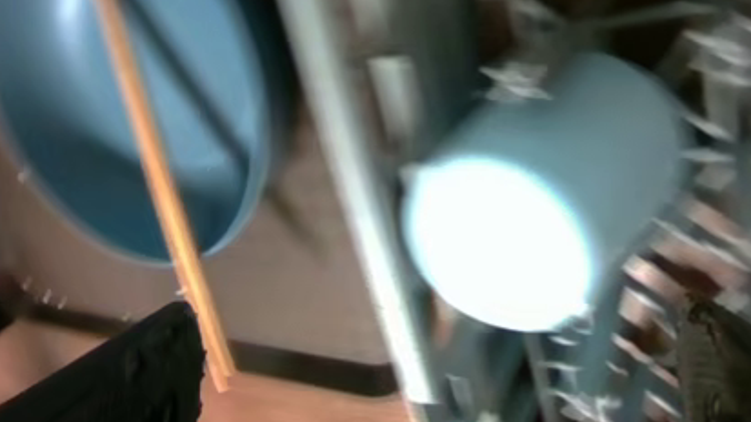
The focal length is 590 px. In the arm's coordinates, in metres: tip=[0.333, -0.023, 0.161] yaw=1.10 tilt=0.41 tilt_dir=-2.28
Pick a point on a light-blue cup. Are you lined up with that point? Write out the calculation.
Light-blue cup: pixel (542, 190)
Where the gripper would land: (525, 196)
Error right in the picture ≈ 0.004 m
Error up in the picture ≈ 0.002 m
Picture right, in the arm's axes = (cos(yaw), sin(yaw)) = (cos(1.10), sin(1.10)) = (0.454, 0.891)
Picture up, in the arm's axes = (-sin(yaw), cos(yaw)) = (-0.891, 0.454)
Move = error right × picture right + error up × picture up = 0.004 × (0.454, 0.891) + 0.002 × (-0.891, 0.454) = (0.000, 0.004) m
New position = tip + move = (0.333, -0.023) + (0.000, 0.004) = (0.333, -0.019) m
Length of the move = √(0.000² + 0.004²) = 0.004 m
Lined up (within 0.02 m)? 0.004 < 0.02, so yes
